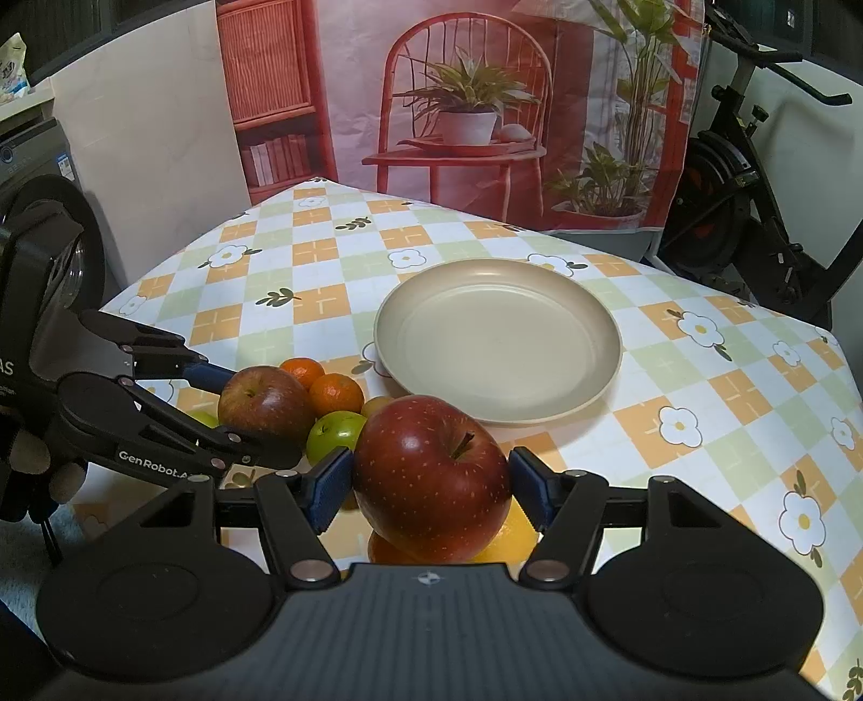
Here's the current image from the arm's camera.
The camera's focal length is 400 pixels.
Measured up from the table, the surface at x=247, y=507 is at 14.0 cm.
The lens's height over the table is 22.3 cm.
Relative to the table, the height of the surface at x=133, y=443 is 11.1 cm.
